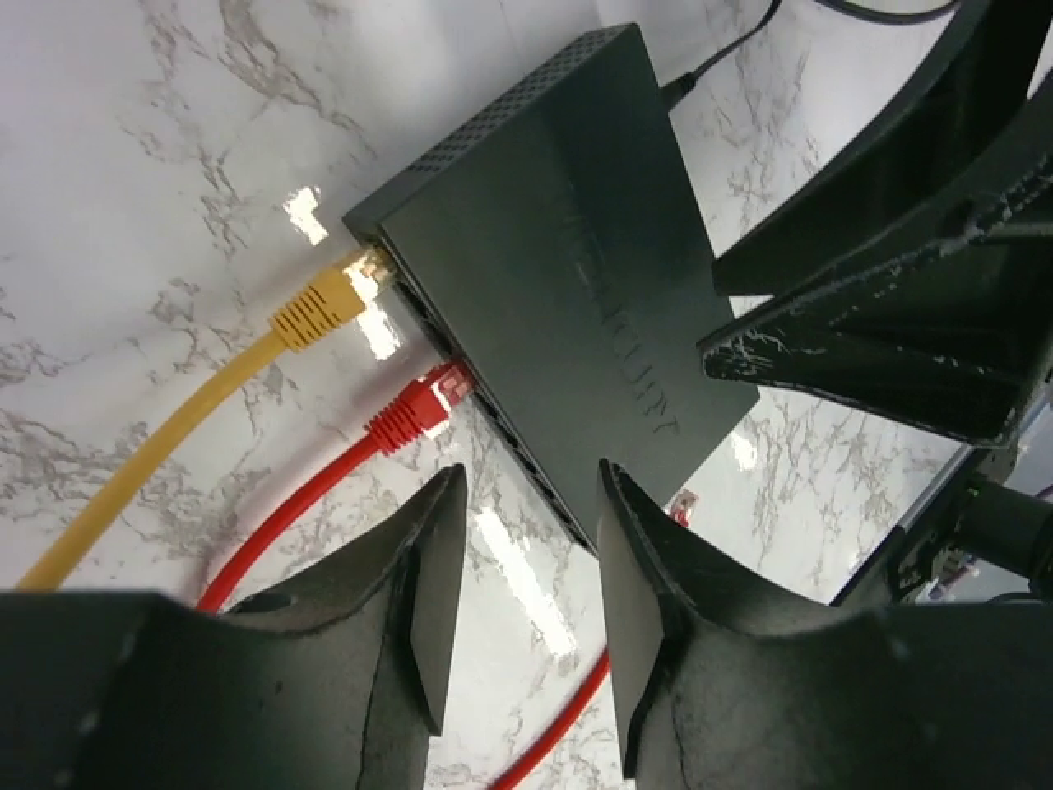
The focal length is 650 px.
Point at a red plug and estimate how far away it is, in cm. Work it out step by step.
Location: (422, 407)
Endpoints: (378, 447), (464, 365)
Apparent size = √((464 − 378)² + (447 − 365)²) = 119 px
Real size ≈ 3.5 cm
Depth = focal length × real size / apparent size = 650 × 3.5 / 119 = 19.1 cm
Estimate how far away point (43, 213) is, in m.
0.138
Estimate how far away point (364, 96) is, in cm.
17.0
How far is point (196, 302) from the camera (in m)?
0.161
